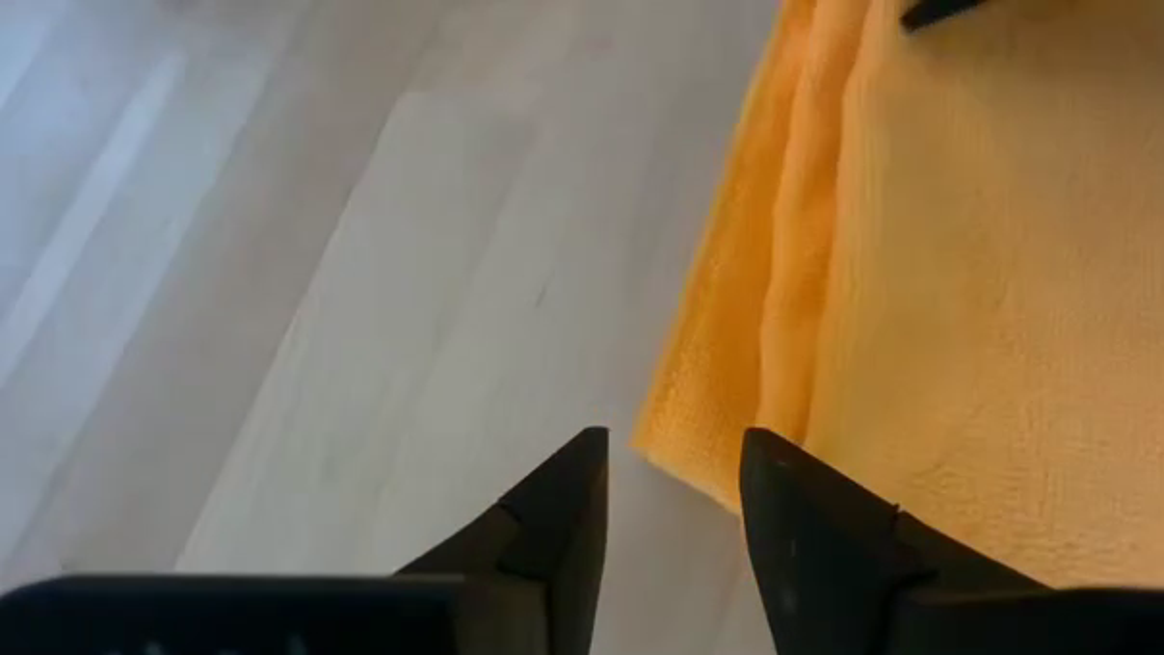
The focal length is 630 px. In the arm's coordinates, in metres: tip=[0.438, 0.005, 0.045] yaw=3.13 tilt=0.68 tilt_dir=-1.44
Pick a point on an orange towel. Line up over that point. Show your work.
Orange towel: at (956, 305)
Where the gripper would land: (686, 491)
Gap right in the picture ~ 0.062 m
Gap up in the picture ~ 0.038 m
Picture right, in the arm's axes = (cos(yaw), sin(yaw)) = (cos(3.13), sin(3.13)) = (-1.000, 0.012)
Picture up, in the arm's axes = (-sin(yaw), cos(yaw)) = (-0.012, -1.000)
Move = gap right * picture right + gap up * picture up = 0.062 * (-1.000, 0.012) + 0.038 * (-0.012, -1.000) = (-0.062, -0.037) m
Target = tip + move = (0.438, 0.005) + (-0.062, -0.037) = (0.376, -0.032) m
Distance to move = sqrt((-0.062)**2 + (-0.037)**2) = 0.072 m
Lined up before the move (within 0.02 m)? 0.072 >= 0.02, so no
